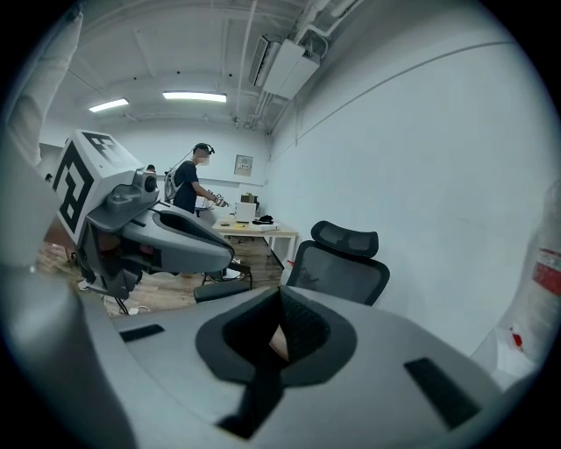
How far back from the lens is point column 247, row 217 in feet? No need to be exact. 5 ft.
